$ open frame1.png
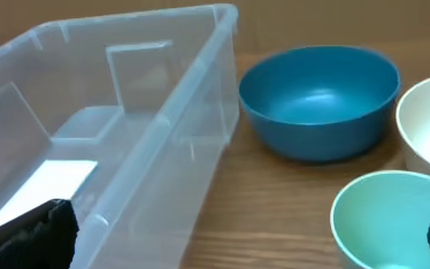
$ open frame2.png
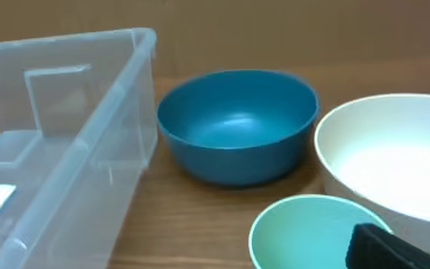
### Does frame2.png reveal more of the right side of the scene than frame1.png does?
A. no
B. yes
B

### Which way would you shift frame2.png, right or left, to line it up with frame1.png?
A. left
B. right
B

